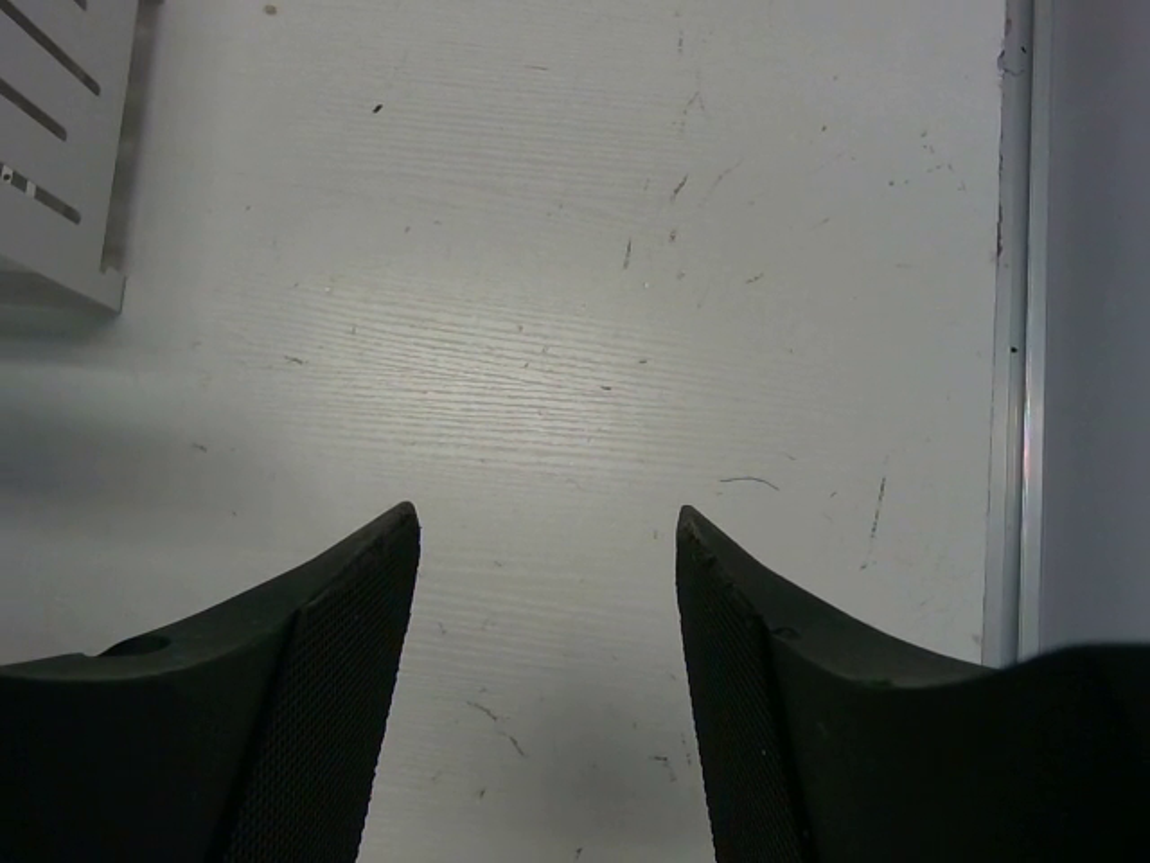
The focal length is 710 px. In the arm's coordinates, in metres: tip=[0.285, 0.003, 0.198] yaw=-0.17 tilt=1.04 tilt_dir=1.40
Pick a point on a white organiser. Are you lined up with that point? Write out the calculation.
White organiser: at (65, 49)
Spot straight below the gripper: (558, 538)
Error right in the picture ≈ -0.215 m
Error up in the picture ≈ 0.205 m
Picture right, in the arm's axes = (cos(yaw), sin(yaw)) = (cos(-0.17), sin(-0.17)) = (0.986, -0.169)
Picture up, in the arm's axes = (-sin(yaw), cos(yaw)) = (0.169, 0.986)
Move = error right · picture right + error up · picture up = -0.215 · (0.986, -0.169) + 0.205 · (0.169, 0.986) = (-0.177, 0.238) m
Target = tip + move = (0.285, 0.003) + (-0.177, 0.238) = (0.108, 0.241) m
Length of the move = √((-0.177)² + 0.238²) = 0.297 m
Lined up (within 0.02 m)? 0.297 ≥ 0.02, so no
